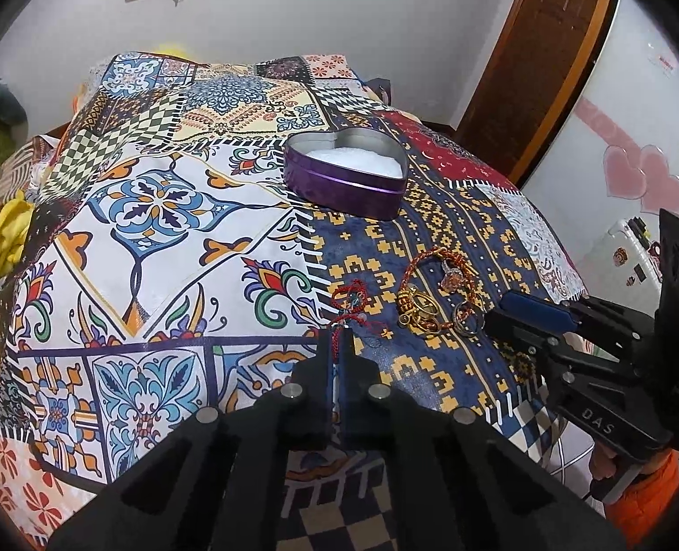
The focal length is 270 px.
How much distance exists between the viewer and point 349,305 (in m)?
0.153

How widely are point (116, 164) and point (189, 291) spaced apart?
0.504 feet

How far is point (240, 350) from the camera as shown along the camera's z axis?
0.103 meters

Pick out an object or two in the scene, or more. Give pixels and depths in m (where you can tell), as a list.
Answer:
- white appliance (624, 138)
- purple heart-shaped tin (345, 178): 0.174 m
- red cord bracelet (352, 304)

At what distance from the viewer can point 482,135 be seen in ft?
5.405

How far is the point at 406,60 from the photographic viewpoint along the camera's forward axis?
1.296 meters

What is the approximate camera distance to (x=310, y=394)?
80 mm

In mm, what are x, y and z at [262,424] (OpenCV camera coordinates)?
(-21, 41, 65)

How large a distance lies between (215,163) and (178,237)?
108mm

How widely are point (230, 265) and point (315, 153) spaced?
128 mm

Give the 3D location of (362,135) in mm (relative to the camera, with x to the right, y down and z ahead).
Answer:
(21, -128, 227)

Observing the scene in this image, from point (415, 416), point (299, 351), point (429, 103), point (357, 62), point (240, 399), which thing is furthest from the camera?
point (429, 103)

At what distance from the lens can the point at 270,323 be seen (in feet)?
0.387

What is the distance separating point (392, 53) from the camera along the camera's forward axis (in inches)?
48.41

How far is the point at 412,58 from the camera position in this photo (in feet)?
4.224

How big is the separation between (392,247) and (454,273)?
1.84 inches

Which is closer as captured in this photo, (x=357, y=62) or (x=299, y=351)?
(x=299, y=351)
